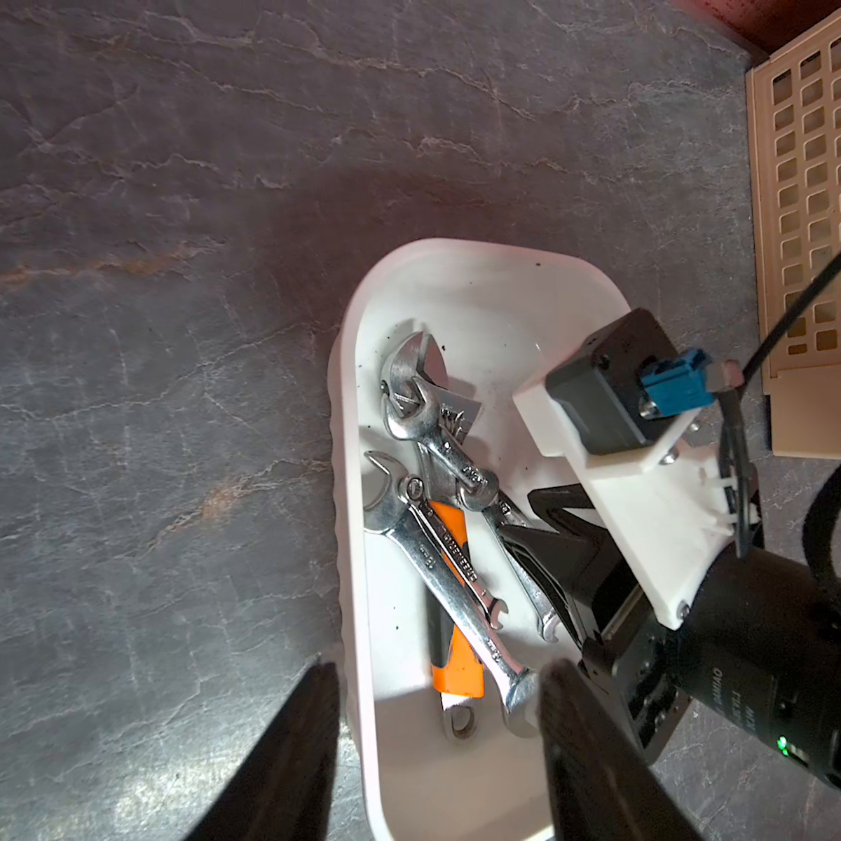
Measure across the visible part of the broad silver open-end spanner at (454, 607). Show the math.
Physical size ≈ 15.5 cm
Edge pixels: (384, 489), (531, 736)
Apparent size = sqrt((531 - 384)^2 + (736 - 489)^2) = 287 px
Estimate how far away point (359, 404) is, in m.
0.242
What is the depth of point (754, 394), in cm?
40.8
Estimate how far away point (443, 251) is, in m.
0.195
